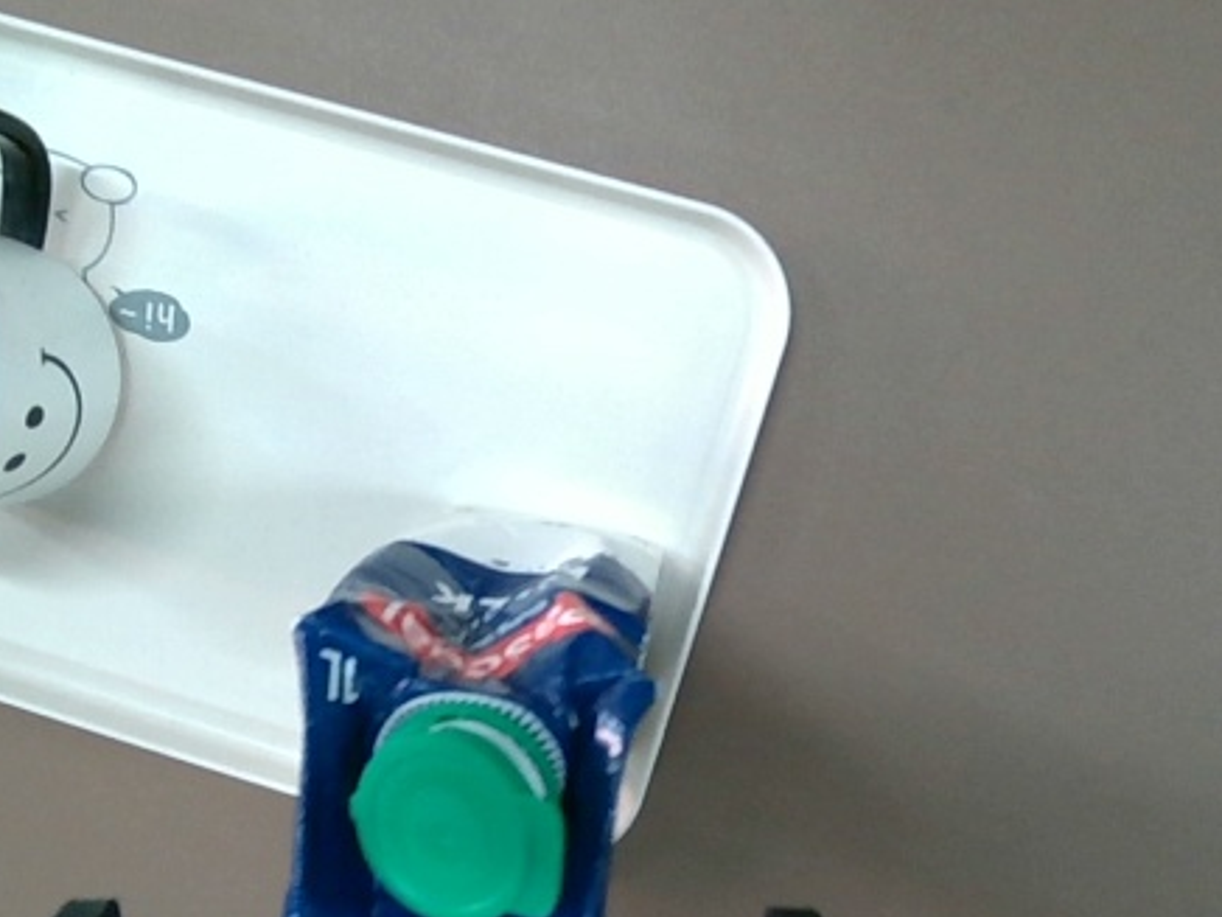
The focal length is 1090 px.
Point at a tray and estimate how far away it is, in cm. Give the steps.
Pixel: (396, 326)
Edge pixels: (180, 759), (356, 109)
Span in pixels = √((356 - 180)² + (759 - 109)²) = 673 px
Physical span ≈ 22.5 cm
Distance = focal length · physical span / span in pixels = 1090 · 22.5 / 673 = 36.4 cm
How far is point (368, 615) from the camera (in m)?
0.17
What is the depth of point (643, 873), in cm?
36.7
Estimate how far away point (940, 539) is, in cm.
34.5
